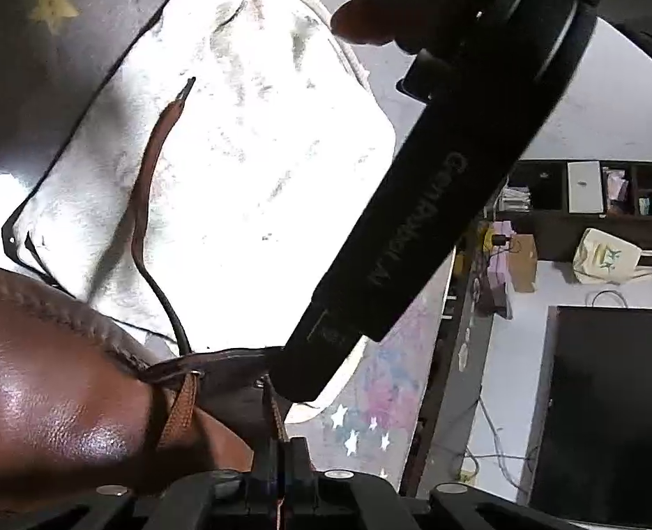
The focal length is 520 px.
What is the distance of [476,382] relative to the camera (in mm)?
2299

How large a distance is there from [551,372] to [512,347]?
24.6 cm

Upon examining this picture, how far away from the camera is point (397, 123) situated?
1.562 ft

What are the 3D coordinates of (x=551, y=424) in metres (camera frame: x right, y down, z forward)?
(1.031, 0.686, 2.102)

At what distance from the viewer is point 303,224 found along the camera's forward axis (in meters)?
0.336

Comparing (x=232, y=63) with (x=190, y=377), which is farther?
(x=232, y=63)

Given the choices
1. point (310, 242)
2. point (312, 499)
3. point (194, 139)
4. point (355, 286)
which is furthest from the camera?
point (310, 242)

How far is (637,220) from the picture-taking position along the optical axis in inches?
84.61

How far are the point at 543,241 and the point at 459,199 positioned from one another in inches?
104.84

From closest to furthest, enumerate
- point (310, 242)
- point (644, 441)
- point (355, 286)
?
point (355, 286) → point (310, 242) → point (644, 441)

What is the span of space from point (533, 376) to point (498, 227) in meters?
0.725

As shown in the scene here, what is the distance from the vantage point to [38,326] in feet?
0.418

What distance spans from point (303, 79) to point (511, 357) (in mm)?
2331

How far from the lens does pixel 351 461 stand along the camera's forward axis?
0.405 m

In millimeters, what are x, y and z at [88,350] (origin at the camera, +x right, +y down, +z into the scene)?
(-69, 24, 138)

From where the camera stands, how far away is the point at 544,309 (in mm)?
2450

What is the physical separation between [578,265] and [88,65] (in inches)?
101.03

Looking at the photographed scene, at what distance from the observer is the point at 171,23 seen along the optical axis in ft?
0.736

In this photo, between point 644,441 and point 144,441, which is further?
point 644,441

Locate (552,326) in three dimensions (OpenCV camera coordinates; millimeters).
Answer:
(1123, 276, 2382)

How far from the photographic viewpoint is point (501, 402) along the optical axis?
2.293 m

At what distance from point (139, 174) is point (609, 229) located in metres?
2.522

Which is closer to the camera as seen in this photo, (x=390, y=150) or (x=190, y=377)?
(x=190, y=377)
